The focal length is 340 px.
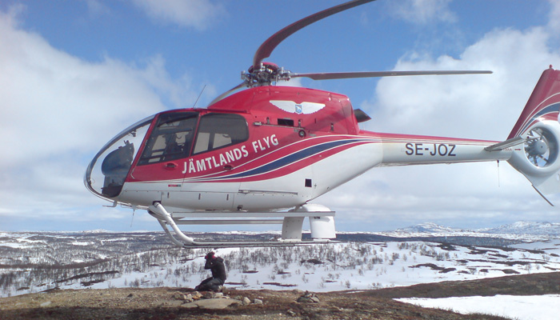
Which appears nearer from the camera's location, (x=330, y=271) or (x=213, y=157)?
(x=213, y=157)

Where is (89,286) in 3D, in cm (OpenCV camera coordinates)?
(-4263, 2815, 7606)

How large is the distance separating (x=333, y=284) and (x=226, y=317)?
2315 inches

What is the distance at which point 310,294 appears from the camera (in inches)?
688

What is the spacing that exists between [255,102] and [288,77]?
4.24 ft

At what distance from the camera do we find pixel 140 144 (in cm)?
807

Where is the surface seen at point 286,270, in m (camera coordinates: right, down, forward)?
(1.40, 25.63, 79.31)

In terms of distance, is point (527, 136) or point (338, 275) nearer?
point (527, 136)

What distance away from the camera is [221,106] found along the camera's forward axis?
9477 mm

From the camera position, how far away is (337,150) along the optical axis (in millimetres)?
9633

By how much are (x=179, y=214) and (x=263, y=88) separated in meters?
4.04

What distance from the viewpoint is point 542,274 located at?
154 ft

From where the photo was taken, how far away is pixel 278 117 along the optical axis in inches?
360

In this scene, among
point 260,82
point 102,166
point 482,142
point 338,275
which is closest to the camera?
point 102,166

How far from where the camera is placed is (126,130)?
27.6ft

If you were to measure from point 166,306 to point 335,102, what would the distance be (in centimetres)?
1059

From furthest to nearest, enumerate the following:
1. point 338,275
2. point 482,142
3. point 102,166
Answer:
point 338,275 → point 482,142 → point 102,166

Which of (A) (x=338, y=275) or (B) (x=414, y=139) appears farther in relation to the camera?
(A) (x=338, y=275)

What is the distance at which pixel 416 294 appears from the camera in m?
37.6

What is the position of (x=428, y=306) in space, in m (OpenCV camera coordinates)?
(10.69, 10.51, 24.52)

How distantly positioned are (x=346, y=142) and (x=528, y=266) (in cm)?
8361

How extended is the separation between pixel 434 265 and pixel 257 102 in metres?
81.3

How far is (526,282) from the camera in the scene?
129ft
